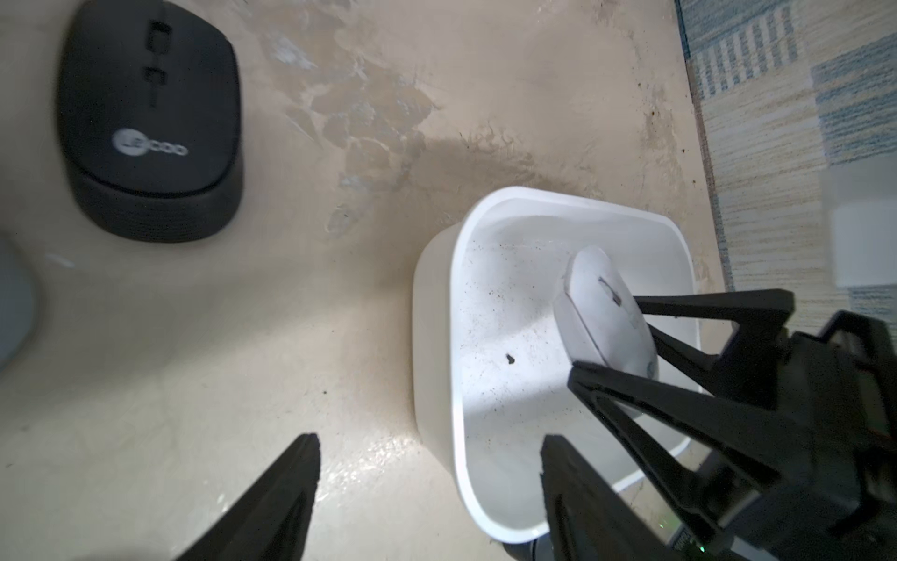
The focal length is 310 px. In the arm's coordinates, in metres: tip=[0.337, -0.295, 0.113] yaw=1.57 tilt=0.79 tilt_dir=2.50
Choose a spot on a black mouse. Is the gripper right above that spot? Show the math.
Black mouse: pixel (147, 86)
Spot straight below the gripper: (350, 391)
Offset right in the image ≈ -0.090 m
Offset up in the image ≈ 0.121 m
Image right, in the arm's axes = (cos(yaw), sin(yaw)) = (cos(1.57), sin(1.57)) = (0.001, 1.000)
Image up, in the arm's axes = (-sin(yaw), cos(yaw)) = (-1.000, 0.001)
Move = offset right * image right + offset up * image up = -0.090 * (0.001, 1.000) + 0.121 * (-1.000, 0.001) = (-0.121, -0.090) m
New position = tip + move = (0.337, -0.295) + (-0.121, -0.090) = (0.216, -0.385) m
Length of the move = sqrt((-0.121)^2 + (-0.090)^2) = 0.151 m
Lined up (within 0.02 m)? 0.151 >= 0.02, so no
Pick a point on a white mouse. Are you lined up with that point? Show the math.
White mouse: pixel (599, 318)
Spot straight below the gripper: (350, 391)
Offset right in the image ≈ 0.100 m
Offset up in the image ≈ 0.036 m
Image right, in the arm's axes = (cos(yaw), sin(yaw)) = (cos(1.57), sin(1.57)) = (0.001, 1.000)
Image up, in the arm's axes = (-sin(yaw), cos(yaw)) = (-1.000, 0.001)
Move = offset right * image right + offset up * image up = 0.100 * (0.001, 1.000) + 0.036 * (-1.000, 0.001) = (-0.036, 0.100) m
New position = tip + move = (0.337, -0.295) + (-0.036, 0.100) = (0.301, -0.195) m
Length of the move = sqrt((-0.036)^2 + 0.100^2) = 0.106 m
Lined up (within 0.02 m)? 0.106 >= 0.02, so no
